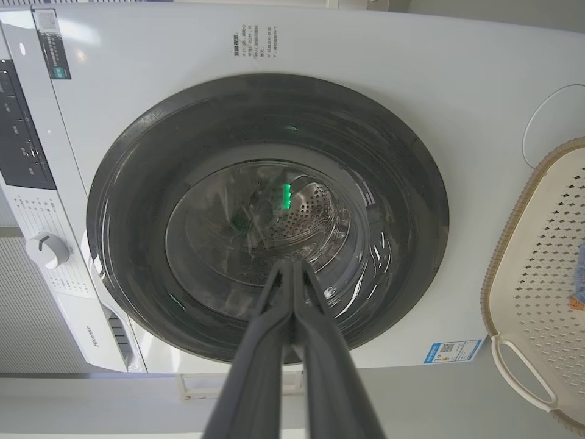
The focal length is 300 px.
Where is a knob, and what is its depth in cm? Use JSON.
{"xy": [48, 250], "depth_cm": 39.7}
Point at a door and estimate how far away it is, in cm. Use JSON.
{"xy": [265, 217], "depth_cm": 45.1}
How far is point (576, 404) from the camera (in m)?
0.306
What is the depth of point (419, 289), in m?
0.436
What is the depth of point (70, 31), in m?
0.287
